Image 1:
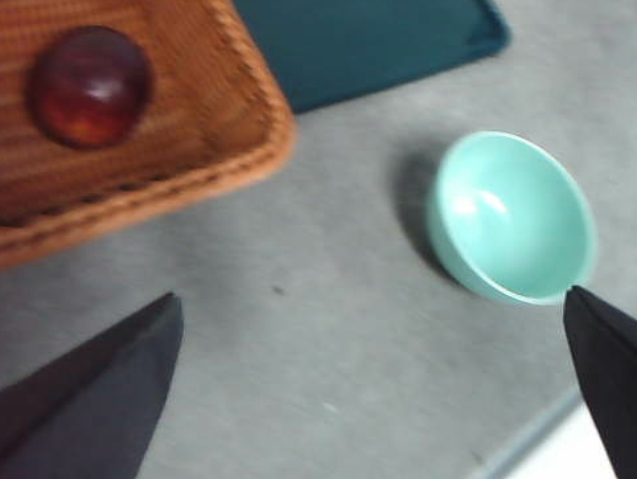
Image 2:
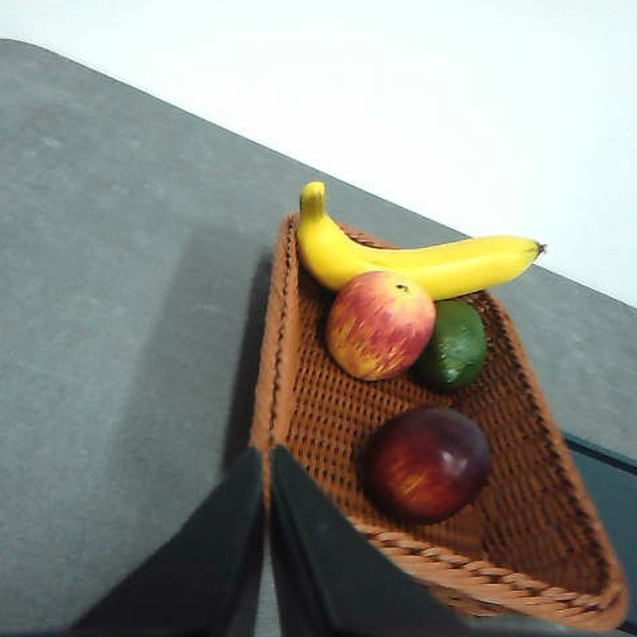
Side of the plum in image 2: right.
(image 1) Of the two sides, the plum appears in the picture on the left.
